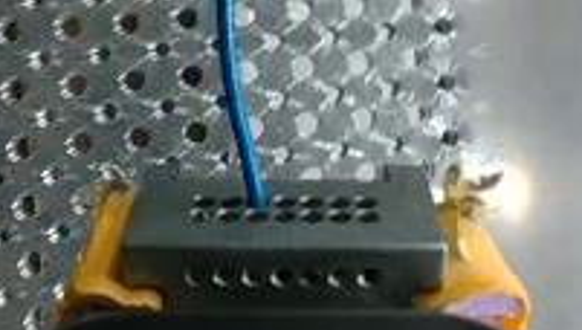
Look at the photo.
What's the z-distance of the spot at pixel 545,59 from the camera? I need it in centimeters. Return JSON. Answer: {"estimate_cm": 31}
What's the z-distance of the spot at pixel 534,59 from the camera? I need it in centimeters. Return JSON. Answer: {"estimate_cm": 31}
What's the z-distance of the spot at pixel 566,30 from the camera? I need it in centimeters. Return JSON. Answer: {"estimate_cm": 31}
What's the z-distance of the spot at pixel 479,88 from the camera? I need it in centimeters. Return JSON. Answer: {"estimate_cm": 31}
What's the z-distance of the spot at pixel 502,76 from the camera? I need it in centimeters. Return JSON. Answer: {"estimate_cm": 31}
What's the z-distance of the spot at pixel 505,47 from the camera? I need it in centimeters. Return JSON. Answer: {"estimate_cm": 31}
